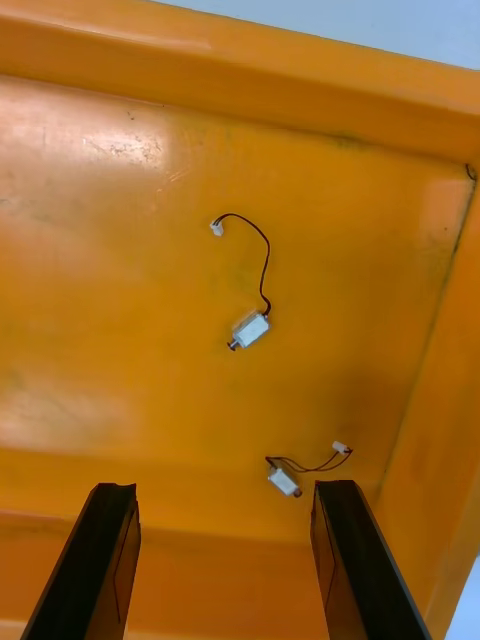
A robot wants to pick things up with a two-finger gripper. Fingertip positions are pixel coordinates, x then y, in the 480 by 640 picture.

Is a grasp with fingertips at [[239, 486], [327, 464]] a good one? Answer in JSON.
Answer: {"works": true}

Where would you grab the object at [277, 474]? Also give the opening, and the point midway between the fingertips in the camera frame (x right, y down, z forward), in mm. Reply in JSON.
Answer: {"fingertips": [[268, 494], [305, 464]], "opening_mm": 33, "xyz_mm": [38, 113, 262]}

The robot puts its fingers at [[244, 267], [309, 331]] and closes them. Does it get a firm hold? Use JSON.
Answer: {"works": false, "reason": "misses"}

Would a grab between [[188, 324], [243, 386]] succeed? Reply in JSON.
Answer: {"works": false, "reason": "misses"}

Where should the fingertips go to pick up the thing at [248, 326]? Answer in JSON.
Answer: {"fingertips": [[230, 309], [263, 351]]}

